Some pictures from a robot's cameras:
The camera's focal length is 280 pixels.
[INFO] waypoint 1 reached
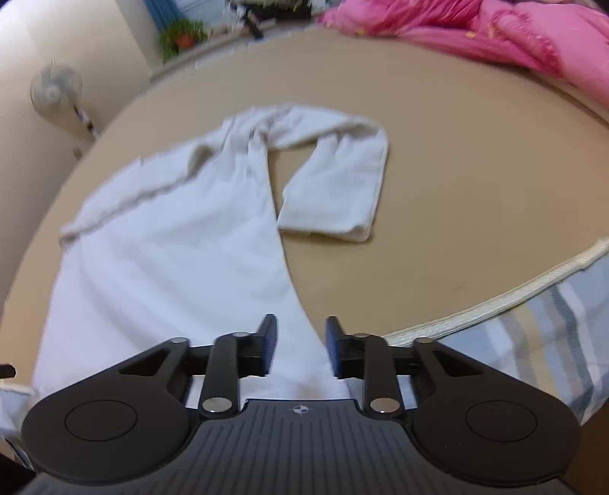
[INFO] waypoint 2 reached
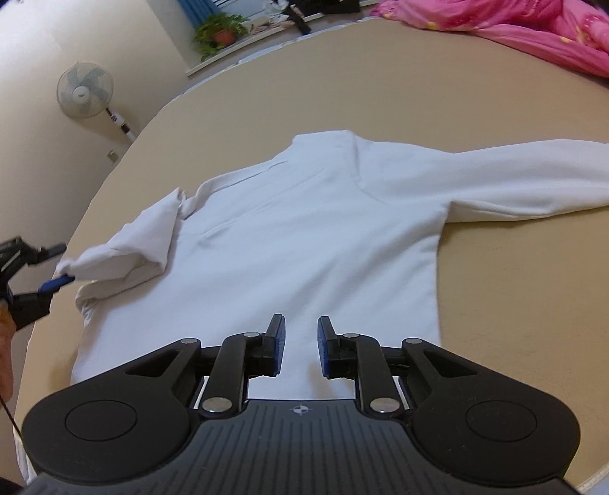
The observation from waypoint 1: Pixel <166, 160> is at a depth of 517 mm.
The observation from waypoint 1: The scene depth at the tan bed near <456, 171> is 313 mm.
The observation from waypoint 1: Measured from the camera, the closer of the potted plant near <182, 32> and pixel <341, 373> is pixel <341, 373>.
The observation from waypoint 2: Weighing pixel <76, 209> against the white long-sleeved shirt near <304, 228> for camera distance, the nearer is the white long-sleeved shirt near <304, 228>.
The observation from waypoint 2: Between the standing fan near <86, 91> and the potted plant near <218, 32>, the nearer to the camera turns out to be the standing fan.
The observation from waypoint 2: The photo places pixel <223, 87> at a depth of 910 mm.
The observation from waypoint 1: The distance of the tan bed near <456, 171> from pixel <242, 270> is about 287 mm.
